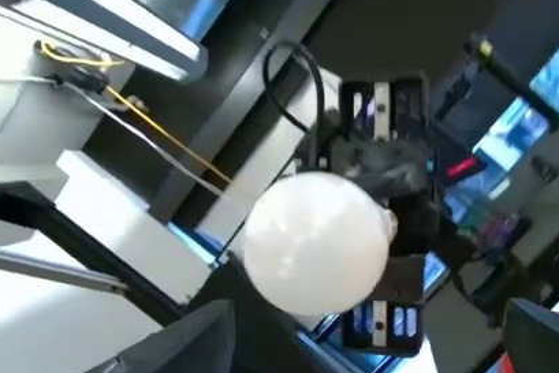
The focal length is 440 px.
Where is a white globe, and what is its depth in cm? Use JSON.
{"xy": [319, 226], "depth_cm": 16.1}
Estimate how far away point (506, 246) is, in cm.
104.4
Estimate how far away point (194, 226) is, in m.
3.500
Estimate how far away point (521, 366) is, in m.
0.098
